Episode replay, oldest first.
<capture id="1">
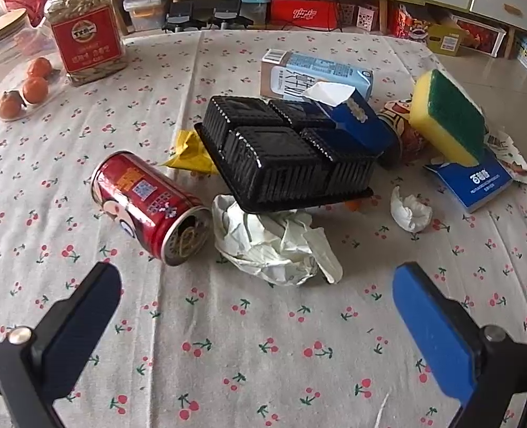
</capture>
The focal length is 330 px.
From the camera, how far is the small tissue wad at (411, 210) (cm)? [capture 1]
The camera is 25.0 cm from the small tissue wad at (411, 210).
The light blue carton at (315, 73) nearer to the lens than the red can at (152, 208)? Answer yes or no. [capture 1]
No.
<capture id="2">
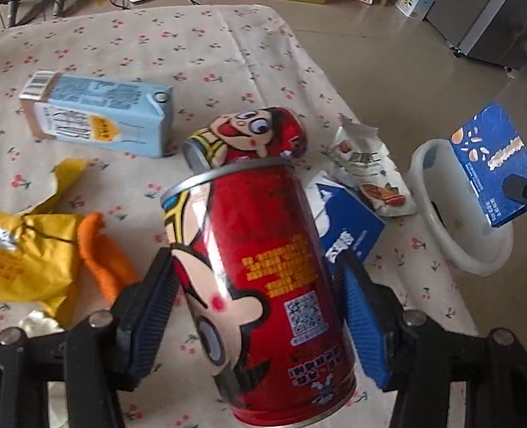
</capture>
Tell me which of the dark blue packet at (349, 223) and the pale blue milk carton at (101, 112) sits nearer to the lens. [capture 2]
The pale blue milk carton, I think.
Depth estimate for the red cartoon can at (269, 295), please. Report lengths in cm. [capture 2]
The camera is 8.8 cm from the red cartoon can at (269, 295).
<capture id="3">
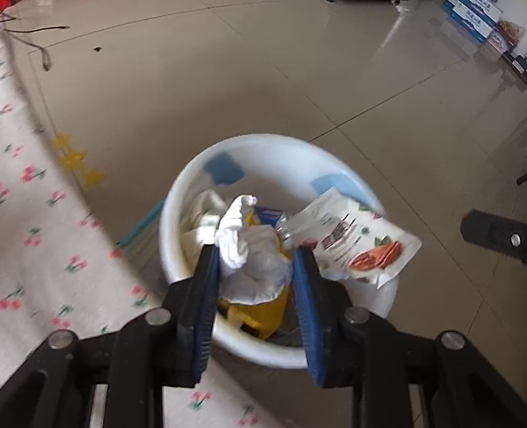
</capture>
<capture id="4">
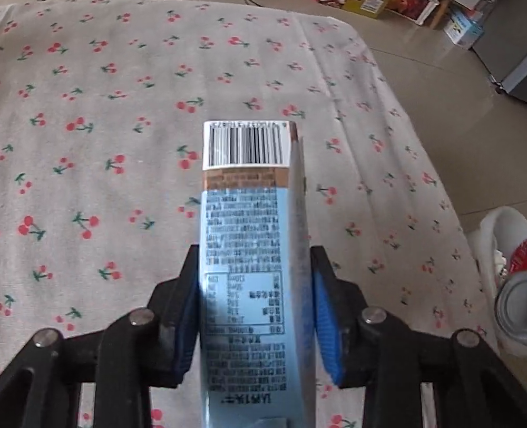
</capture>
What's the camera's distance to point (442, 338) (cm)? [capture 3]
6.8 cm or so.
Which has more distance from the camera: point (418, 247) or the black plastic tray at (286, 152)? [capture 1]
That would be point (418, 247).
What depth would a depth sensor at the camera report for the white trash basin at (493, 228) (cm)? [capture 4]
It's about 29.6 cm away.
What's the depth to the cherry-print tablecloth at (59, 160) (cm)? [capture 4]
17.2 cm, roughly.
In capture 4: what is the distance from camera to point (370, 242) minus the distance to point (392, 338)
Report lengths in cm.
Around 14.5 cm deeper.
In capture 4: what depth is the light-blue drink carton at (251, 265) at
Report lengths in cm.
The light-blue drink carton at (251, 265) sits about 10.1 cm away.
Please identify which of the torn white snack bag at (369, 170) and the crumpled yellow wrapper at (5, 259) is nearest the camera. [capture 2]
the crumpled yellow wrapper
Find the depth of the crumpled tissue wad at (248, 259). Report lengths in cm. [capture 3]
12.4 cm or so.
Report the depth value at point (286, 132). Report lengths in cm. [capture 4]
The camera is 11.8 cm from point (286, 132).
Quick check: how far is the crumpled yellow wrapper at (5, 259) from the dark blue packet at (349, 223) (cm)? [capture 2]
24.8 cm
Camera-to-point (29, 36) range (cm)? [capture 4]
The camera is 19.0 cm from point (29, 36).
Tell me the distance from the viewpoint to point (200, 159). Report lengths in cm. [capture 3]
Somewhere near 24.0 cm.
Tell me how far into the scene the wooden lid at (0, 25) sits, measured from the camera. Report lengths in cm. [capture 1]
Around 25.3 cm.
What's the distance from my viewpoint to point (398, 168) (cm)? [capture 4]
Somewhere near 26.2 cm.
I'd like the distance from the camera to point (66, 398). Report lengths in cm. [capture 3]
5.2 cm from the camera.
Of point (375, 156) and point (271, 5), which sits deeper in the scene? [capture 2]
Probably point (271, 5).
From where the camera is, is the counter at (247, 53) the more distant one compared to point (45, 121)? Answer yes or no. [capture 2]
Yes.
